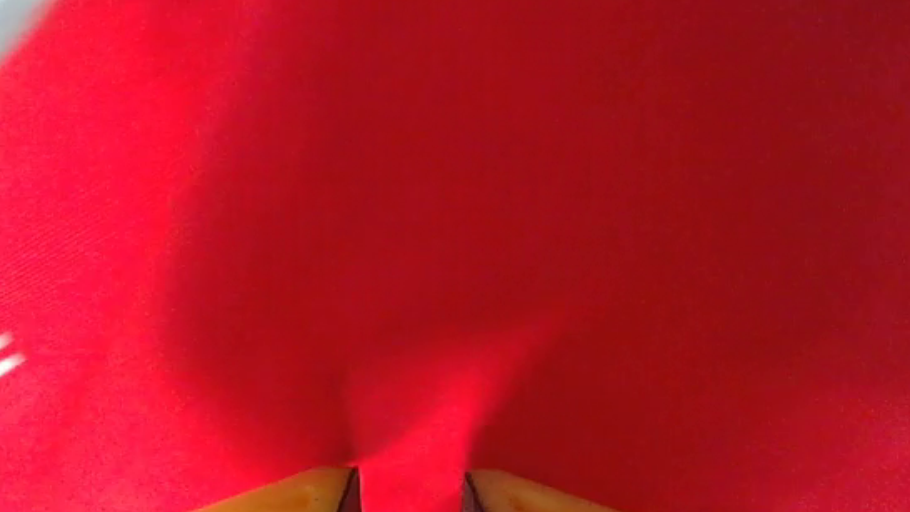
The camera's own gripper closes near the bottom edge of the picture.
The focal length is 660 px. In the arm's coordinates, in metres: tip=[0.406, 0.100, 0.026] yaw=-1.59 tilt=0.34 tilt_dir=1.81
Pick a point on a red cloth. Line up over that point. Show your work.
Red cloth: pixel (422, 172)
Spot straight below the gripper: (428, 456)
Error right in the picture ~ -0.002 m
Error up in the picture ~ 0.046 m
Picture right, in the arm's axes = (cos(yaw), sin(yaw)) = (cos(-1.59), sin(-1.59)) = (-0.019, -1.000)
Picture up, in the arm's axes = (-sin(yaw), cos(yaw)) = (1.000, -0.019)
Move = error right * picture right + error up * picture up = -0.002 * (-0.019, -1.000) + 0.046 * (1.000, -0.019) = (0.046, 0.001) m
Target = tip + move = (0.406, 0.100) + (0.046, 0.001) = (0.452, 0.101) m
Distance to move = sqrt(0.046**2 + 0.001**2) = 0.046 m
Lined up to begin with (within 0.02 m)? 0.046 >= 0.02, so no
